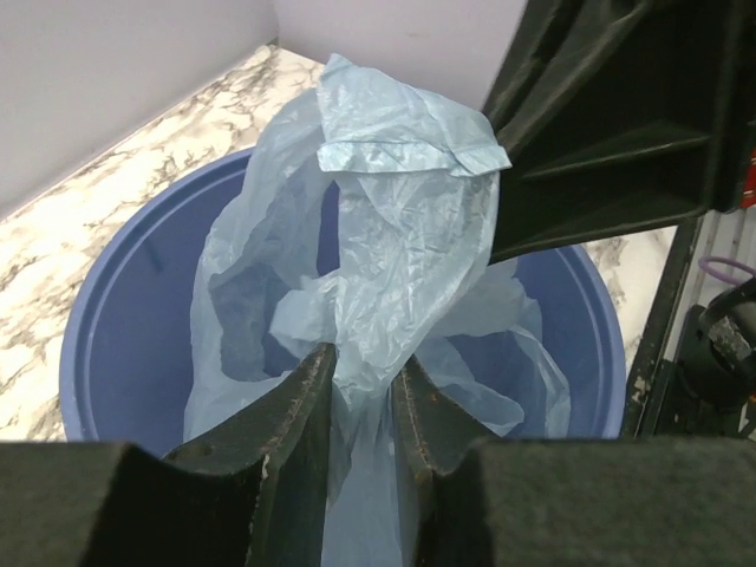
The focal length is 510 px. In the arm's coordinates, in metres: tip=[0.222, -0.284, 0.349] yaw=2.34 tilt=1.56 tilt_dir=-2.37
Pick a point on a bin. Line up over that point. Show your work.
Bin: at (118, 343)
Where the gripper would land: (362, 354)
Offset right in the image ≈ -0.115 m
Offset up in the image ≈ 0.053 m
Image right, in the arm's axes = (cos(yaw), sin(yaw)) = (cos(2.34), sin(2.34)) = (-0.696, 0.718)
Image up, in the arm's axes = (-sin(yaw), cos(yaw)) = (-0.718, -0.696)
Move = offset right * image right + offset up * image up = -0.115 * (-0.696, 0.718) + 0.053 * (-0.718, -0.696) = (0.042, -0.119) m
Target = tip + move = (0.222, -0.284) + (0.042, -0.119) = (0.264, -0.403) m
Length of the move = sqrt(0.042^2 + (-0.119)^2) = 0.126 m
Lined up to begin with (within 0.02 m)? 0.126 >= 0.02, so no
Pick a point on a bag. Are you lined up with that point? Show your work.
Bag: at (390, 213)
Where the gripper would land: (362, 354)
Offset right in the image ≈ 0.005 m
Offset up in the image ≈ 0.016 m
Image right, in the arm's axes = (cos(yaw), sin(yaw)) = (cos(2.34), sin(2.34)) = (-0.696, 0.718)
Image up, in the arm's axes = (-sin(yaw), cos(yaw)) = (-0.718, -0.696)
Move = offset right * image right + offset up * image up = 0.005 * (-0.696, 0.718) + 0.016 * (-0.718, -0.696) = (-0.015, -0.008) m
Target = tip + move = (0.222, -0.284) + (-0.015, -0.008) = (0.207, -0.292) m
Length of the move = sqrt((-0.015)^2 + (-0.008)^2) = 0.017 m
Lined up (within 0.02 m)? 0.017 < 0.02, so yes
